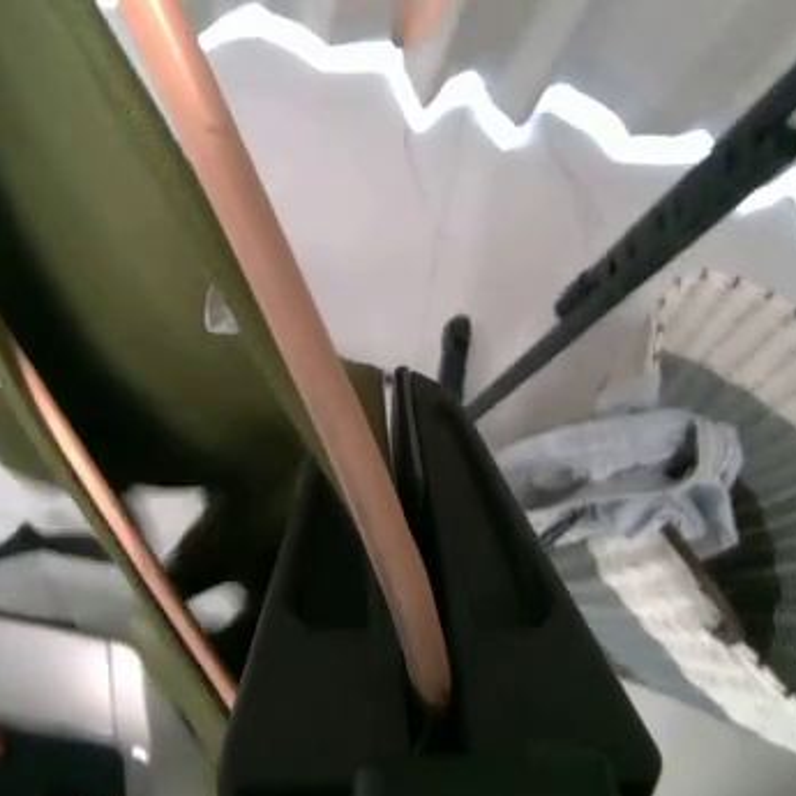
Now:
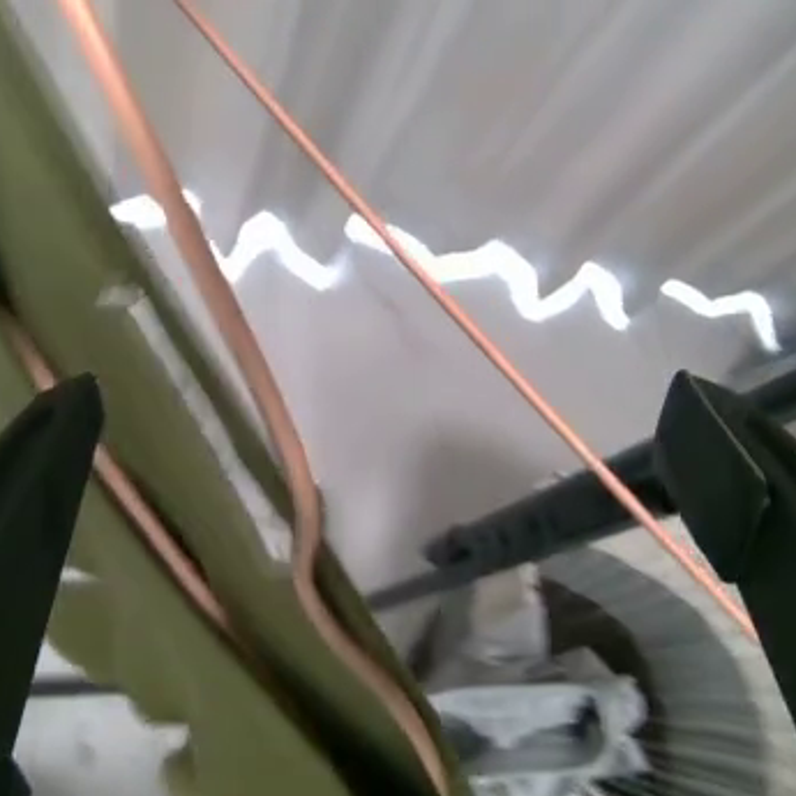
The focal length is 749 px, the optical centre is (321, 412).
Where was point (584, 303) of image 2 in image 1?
[781, 208]
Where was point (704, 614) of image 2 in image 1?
out of view
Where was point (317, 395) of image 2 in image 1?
[485, 244]
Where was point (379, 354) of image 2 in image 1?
[553, 218]
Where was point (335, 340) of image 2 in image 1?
[512, 198]
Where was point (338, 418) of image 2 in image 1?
[501, 268]
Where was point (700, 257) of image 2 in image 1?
out of view
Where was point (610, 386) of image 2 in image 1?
[792, 296]
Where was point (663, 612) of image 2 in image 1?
out of view
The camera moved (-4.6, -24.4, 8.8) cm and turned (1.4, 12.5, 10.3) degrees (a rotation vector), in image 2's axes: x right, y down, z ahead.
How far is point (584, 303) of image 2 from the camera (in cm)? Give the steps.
Match in image 1: (781, 208)
Lens distortion: small
Without the rotation = (781, 208) rotated by (-1.4, -12.5, -10.3) degrees = (542, 188)
Disparity in y = 188 - 303 = -115 px
Pixels from centre = 188 - 412 = -224 px
Depth = (focal length × move down - pixels from centre × move ahead) / disparity = (749 × (-24.4) - (-224) × 8.8) / (-115) = (-18275.6 - (-1971.2)) / (-115) = -16304.4 / (-115) = 141.8 cm
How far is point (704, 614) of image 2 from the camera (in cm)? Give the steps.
Match in image 1: out of view, so can't triangulate
Estimated depth ≈ 87.6 cm
